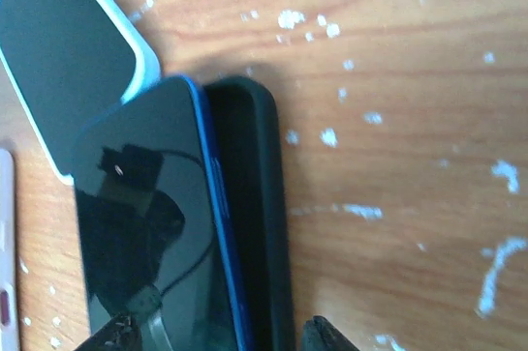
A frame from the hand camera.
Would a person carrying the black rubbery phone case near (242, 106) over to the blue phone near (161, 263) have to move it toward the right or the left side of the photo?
Left.
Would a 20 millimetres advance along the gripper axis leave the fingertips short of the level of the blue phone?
Yes.
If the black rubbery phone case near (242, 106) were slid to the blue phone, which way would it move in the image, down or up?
Down.
